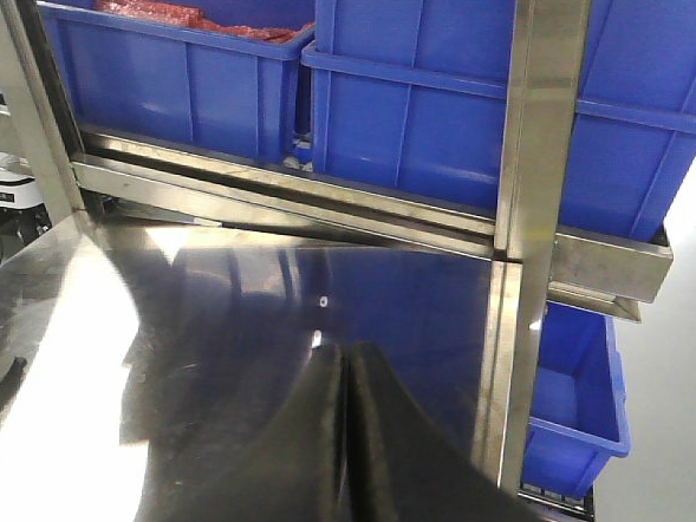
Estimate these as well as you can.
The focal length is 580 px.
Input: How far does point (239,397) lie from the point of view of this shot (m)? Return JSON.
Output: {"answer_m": 0.513}
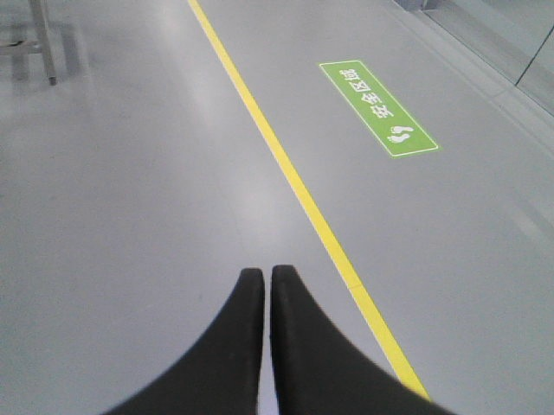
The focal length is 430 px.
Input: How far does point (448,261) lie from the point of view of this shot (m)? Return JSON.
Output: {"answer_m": 1.463}
